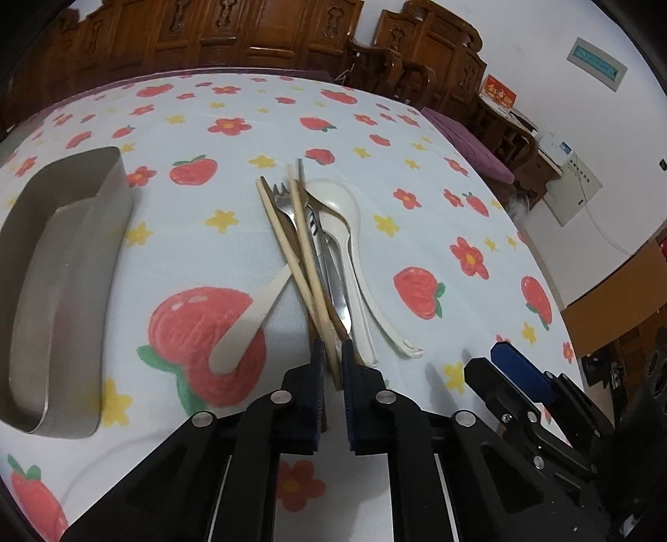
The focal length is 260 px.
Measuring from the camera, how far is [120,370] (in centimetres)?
10.9

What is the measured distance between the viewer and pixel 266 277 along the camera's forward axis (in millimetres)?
173

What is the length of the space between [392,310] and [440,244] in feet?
0.363

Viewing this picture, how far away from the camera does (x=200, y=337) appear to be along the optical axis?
138 mm

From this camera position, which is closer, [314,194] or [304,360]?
[304,360]

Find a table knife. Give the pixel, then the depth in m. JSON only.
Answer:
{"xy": [340, 300], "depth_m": 0.168}

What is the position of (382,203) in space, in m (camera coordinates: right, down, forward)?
(0.051, -0.084, 0.256)

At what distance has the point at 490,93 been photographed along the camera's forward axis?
100.7 cm

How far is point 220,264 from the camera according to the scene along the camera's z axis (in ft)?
0.548

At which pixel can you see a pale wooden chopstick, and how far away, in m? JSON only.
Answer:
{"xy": [307, 254], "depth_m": 0.169}

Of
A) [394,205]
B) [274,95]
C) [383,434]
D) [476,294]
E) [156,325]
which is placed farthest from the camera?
[274,95]

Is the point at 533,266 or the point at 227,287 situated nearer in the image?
the point at 227,287

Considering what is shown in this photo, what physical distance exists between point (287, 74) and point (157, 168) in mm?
913

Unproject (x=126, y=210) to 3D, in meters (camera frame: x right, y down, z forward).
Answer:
(-0.167, -0.059, 0.152)

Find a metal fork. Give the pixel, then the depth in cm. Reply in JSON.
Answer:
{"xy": [288, 209], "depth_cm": 19.3}

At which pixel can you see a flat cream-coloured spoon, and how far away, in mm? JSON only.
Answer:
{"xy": [250, 329], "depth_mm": 127}

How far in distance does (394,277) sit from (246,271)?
0.117 m

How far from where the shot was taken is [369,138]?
341 millimetres

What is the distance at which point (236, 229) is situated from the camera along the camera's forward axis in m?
0.186

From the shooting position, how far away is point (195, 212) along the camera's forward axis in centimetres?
18.2

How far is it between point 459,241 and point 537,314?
0.494 feet
